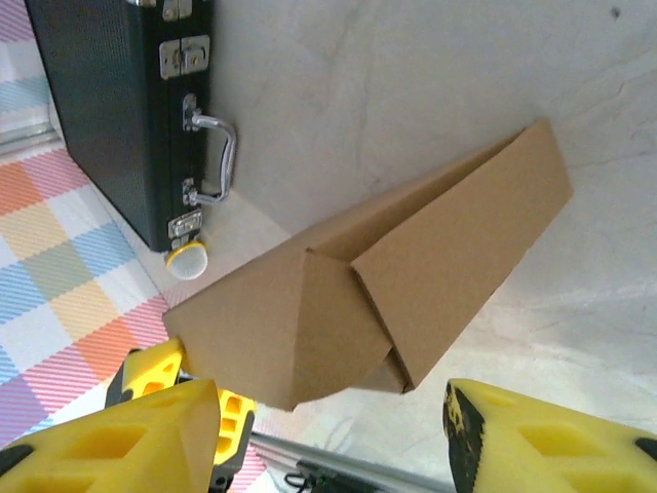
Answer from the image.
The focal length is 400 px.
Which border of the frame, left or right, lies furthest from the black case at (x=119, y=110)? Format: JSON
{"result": "right"}
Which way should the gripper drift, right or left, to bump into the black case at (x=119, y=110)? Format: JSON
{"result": "left"}
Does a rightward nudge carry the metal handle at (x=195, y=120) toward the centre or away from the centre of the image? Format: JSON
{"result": "toward the centre"}
